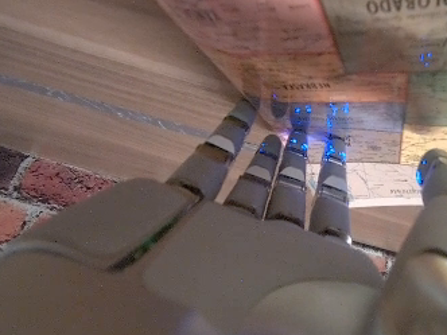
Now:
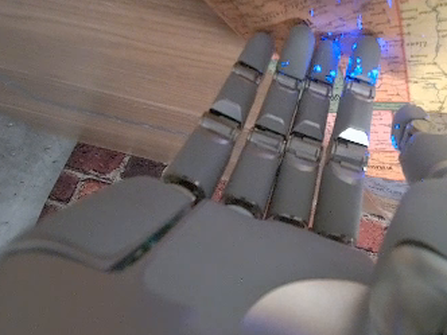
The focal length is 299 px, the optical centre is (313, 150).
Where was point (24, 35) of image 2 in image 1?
out of view
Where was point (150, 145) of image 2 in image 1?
out of view
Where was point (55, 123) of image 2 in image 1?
out of view
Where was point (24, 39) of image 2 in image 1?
out of view
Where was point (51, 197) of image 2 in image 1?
out of view
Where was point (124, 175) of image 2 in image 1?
out of view
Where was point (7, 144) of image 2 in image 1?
out of view
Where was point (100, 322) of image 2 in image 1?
on the gripper
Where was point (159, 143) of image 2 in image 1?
out of view
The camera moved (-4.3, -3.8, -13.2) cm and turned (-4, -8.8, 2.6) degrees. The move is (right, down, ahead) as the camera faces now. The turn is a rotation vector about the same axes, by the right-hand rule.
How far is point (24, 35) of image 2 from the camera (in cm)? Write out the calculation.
Match in image 1: out of view, so can't triangulate
Estimated depth ≈ 24.2 cm
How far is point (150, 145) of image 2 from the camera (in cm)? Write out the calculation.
Match in image 1: out of view, so can't triangulate
Estimated depth ≈ 52.1 cm
